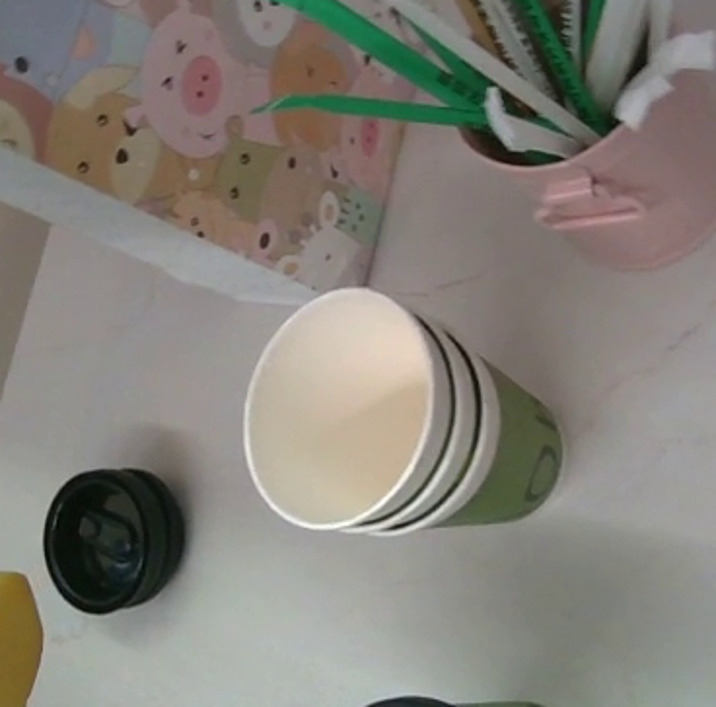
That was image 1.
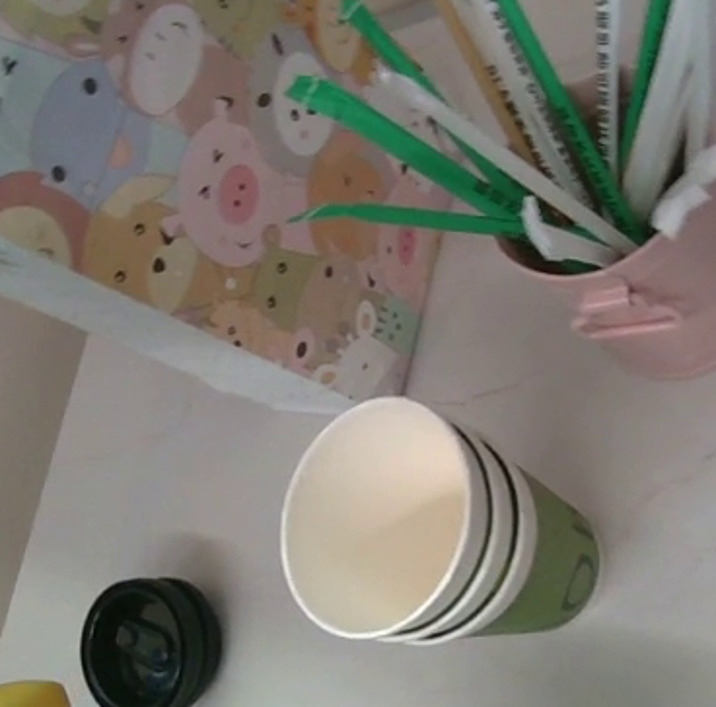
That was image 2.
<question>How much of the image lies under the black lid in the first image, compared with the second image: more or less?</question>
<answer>more</answer>
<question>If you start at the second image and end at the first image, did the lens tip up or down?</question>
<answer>down</answer>
